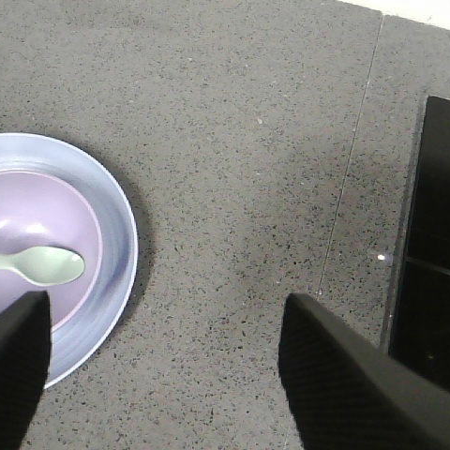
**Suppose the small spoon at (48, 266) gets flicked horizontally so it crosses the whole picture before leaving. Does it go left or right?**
right

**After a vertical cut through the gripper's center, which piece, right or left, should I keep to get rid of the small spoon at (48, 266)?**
right

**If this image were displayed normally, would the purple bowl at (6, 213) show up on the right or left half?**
left

